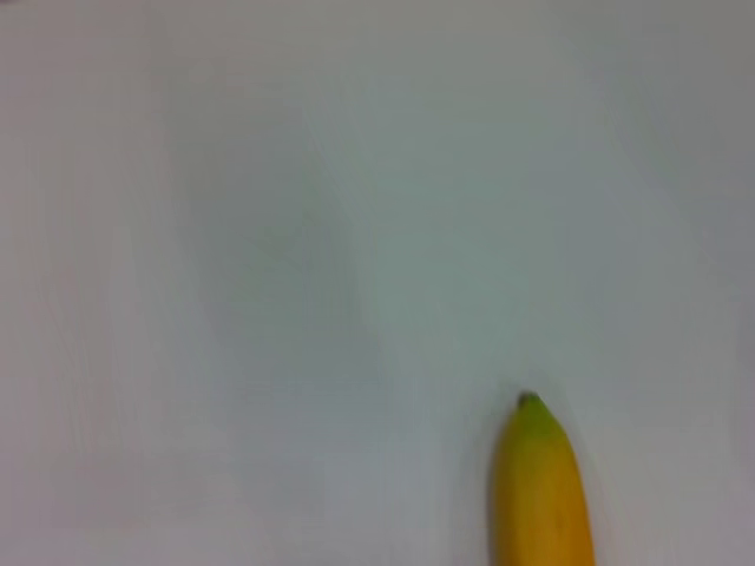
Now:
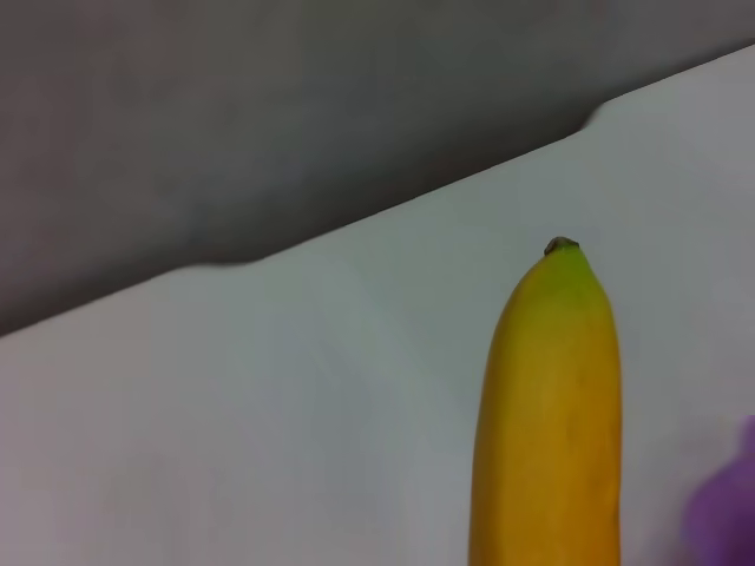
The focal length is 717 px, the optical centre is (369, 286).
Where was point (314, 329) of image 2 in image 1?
[467, 44]
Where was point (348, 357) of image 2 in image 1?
[504, 84]
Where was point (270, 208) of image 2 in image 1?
out of view
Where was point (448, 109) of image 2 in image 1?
out of view
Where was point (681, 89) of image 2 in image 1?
out of view
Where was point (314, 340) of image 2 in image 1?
[466, 57]
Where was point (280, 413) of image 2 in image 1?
[420, 131]
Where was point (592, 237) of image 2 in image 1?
out of view
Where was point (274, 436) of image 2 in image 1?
[412, 155]
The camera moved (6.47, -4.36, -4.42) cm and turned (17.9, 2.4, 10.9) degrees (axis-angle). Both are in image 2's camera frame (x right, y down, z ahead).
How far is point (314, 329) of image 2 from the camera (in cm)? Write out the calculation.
Match in image 1: (467, 44)
Lens distortion: small
Without the rotation = (467, 44) rotated by (-17.9, -2.4, -10.9) degrees = (408, 265)
Disparity in x = 408 - 314 = 94 px
Pixels from centre = 408 - 369 = 39 px
Depth = (focal length * move right - pixels from centre * move ahead) / disparity = (717 * 6.47 - 39 * (-4.42)) / 94 = (4638.99 - (-172.38)) / 94 = 4811.37 / 94 = 51.2 cm
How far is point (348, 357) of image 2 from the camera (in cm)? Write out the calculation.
Match in image 1: (504, 84)
Lens distortion: small
Without the rotation = (504, 84) rotated by (-17.9, -2.4, -10.9) degrees = (450, 295)
Disparity in x = 450 - 348 = 102 px
Pixels from centre = 450 - 369 = 81 px
Depth = (focal length * move right - pixels from centre * move ahead) / disparity = (717 * 6.47 - 81 * (-4.42)) / 102 = (4638.99 - (-358.02)) / 102 = 4997.01 / 102 = 49.0 cm
